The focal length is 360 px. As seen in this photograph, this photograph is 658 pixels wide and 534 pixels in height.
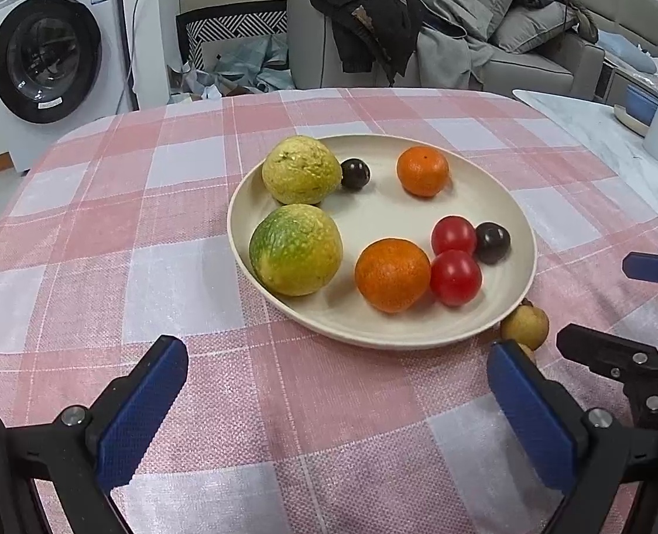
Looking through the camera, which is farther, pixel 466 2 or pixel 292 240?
pixel 466 2

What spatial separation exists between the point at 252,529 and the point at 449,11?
142.6cm

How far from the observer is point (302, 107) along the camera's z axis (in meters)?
0.383

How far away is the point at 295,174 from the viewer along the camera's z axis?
0.220m

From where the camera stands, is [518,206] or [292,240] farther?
[518,206]

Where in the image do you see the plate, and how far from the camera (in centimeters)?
[514, 214], 22.7 centimeters

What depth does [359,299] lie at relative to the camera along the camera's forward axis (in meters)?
0.199

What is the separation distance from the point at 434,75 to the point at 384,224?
1.018 m

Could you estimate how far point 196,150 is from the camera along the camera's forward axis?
0.311 meters

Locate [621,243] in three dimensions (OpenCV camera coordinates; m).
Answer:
(0.265, -0.015, 0.246)

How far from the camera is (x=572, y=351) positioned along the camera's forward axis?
0.464 ft

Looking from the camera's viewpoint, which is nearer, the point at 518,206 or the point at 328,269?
the point at 328,269

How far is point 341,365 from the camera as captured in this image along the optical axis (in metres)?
0.175

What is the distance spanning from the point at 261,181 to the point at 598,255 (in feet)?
0.896

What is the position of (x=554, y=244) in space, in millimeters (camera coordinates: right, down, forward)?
(175, -14, 241)

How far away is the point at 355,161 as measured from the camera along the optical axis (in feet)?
0.838

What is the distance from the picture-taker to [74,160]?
0.300 m

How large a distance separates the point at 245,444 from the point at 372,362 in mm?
74
